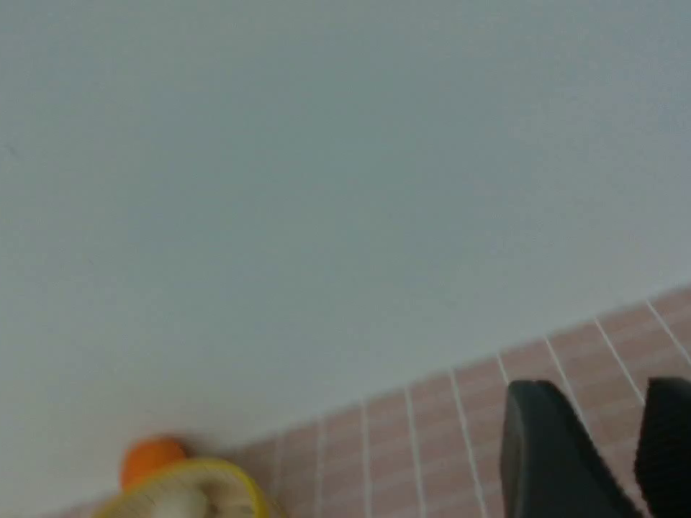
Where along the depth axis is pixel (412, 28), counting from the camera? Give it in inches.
That's 18.5 in.

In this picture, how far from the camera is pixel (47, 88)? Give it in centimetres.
Roughly 48.4 cm.

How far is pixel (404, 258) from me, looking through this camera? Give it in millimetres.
Close to 576 mm.

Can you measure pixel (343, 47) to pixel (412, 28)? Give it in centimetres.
~5.1 cm

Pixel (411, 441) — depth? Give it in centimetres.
The depth is 61.4 cm.

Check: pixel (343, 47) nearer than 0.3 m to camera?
No.

